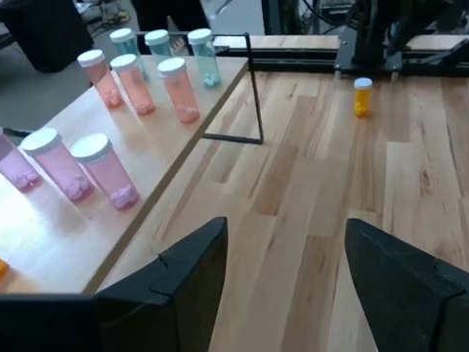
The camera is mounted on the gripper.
[INFO] gripper tip distance to the white cap at pixel (91, 148): 0.171 m.
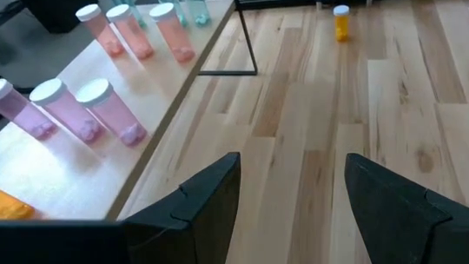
[INFO] gripper tip distance to the white cap at pixel (94, 93): 0.178 m.
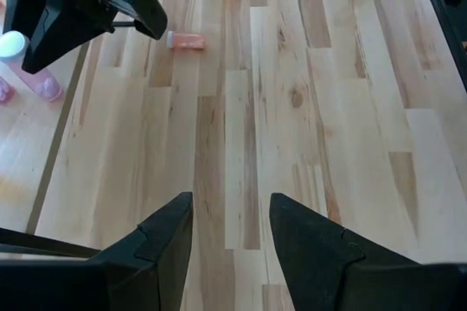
[INFO] gripper tip distance to the white cap at pixel (10, 44): 0.235 m.
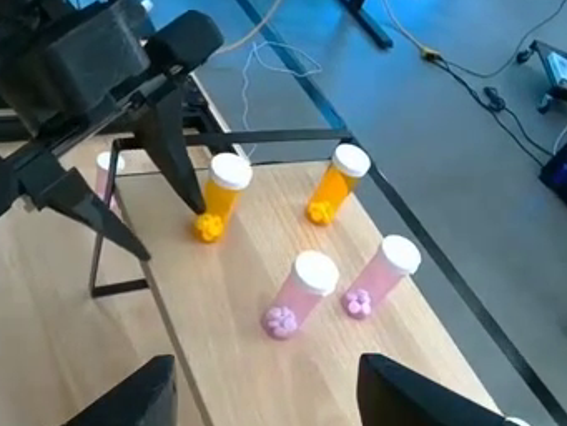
[INFO] gripper tip distance to the orange medicine bottle at pixel (350, 165): 0.291 m.
